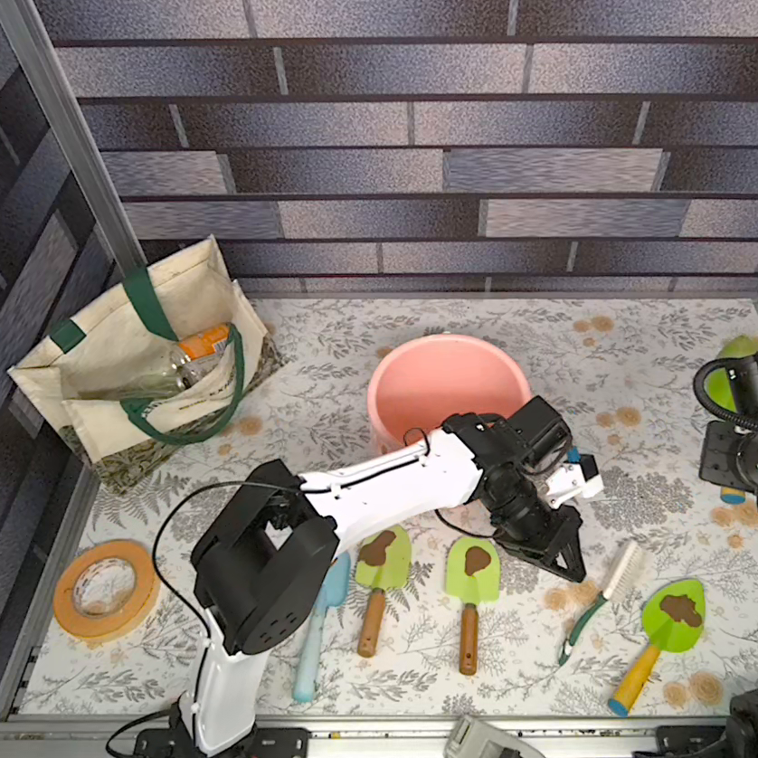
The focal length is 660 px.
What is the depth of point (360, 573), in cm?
89.8
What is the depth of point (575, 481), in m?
0.788
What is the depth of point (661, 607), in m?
0.868
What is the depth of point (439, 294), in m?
1.250
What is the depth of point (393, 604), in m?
0.877
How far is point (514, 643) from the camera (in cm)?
84.4
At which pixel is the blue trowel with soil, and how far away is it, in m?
(313, 636), 0.838 m
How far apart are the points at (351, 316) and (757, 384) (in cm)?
76.3
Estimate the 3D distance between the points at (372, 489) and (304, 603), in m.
0.102
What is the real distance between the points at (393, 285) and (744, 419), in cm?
78.2
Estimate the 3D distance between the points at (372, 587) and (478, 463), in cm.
35.9
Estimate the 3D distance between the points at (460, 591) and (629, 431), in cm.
38.2
